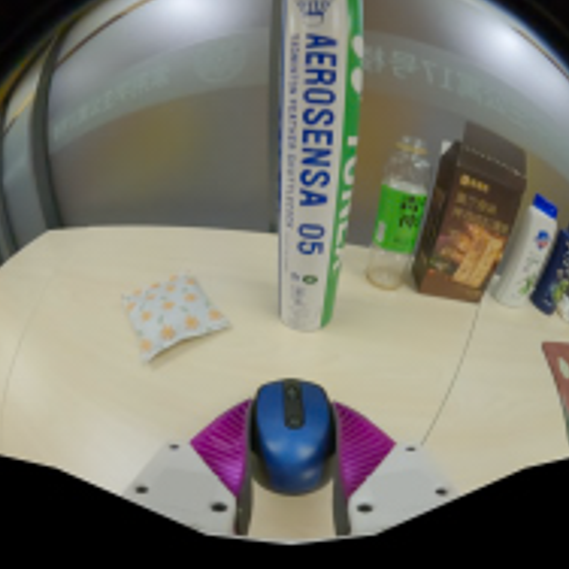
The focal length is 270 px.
If I'm looking through this camera, how far away is the brown box located at (473, 216)? (Unit: centimetres) Leave out the unit.
Answer:
26.3
How much distance separates the camera from the small patterned packet located at (171, 319)? (Unit: centimetres) Leave out the unit.
Answer:
27.0
What is the depth value of the cream table located at (134, 391)? (Unit: centimetres) Leave out the unit.
Answer:
22.1
Taking depth into account, what's the distance between the cream table located at (134, 391) and the brown box located at (473, 216)? (Unit: centimetres) Leave out the unit.
Answer:
43.9
Depth to the surface at (488, 391), please. (Unit: centimetres) Leave out the unit.
Answer:
21.2
